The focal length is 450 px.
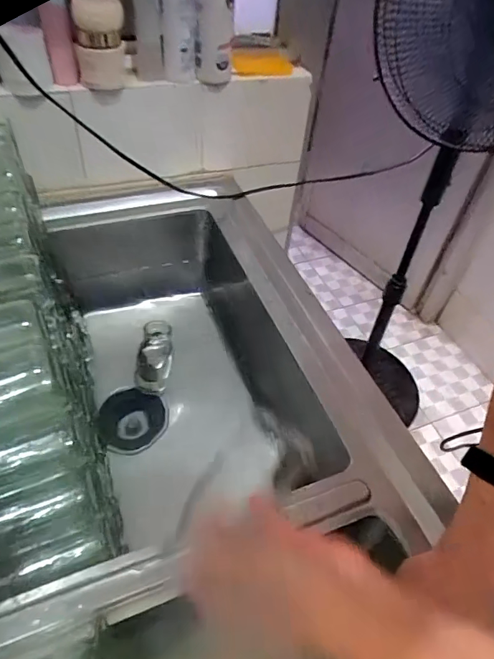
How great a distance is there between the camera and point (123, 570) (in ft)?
1.285

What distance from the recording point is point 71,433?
40.1 cm

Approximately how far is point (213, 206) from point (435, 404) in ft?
3.499

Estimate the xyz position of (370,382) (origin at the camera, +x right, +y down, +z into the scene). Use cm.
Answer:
(15.6, 6.6, 56.7)

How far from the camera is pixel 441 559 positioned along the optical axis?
0.394m

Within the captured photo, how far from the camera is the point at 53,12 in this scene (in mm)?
588

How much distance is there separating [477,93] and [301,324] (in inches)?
21.18

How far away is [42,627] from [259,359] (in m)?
0.536

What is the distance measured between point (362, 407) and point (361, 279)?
1461 millimetres

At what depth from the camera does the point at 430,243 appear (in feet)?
4.918

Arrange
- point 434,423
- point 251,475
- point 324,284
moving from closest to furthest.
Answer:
point 251,475 < point 434,423 < point 324,284

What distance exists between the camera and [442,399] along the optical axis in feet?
4.821

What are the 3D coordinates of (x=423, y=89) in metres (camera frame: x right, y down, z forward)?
(0.286, -0.389, 0.721)

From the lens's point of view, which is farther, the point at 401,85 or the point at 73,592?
the point at 401,85

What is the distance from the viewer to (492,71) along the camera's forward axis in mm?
741

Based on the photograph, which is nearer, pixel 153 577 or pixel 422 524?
pixel 153 577

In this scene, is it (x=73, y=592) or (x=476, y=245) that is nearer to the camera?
(x=73, y=592)

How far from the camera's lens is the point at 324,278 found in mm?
1898

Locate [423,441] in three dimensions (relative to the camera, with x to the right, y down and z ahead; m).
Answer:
(0.532, 0.339, 1.360)

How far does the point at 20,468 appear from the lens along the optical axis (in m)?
0.391

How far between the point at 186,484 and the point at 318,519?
0.288 meters

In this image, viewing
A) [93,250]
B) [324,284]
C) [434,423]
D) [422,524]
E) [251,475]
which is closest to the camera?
[422,524]

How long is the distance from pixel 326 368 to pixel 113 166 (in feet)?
1.668
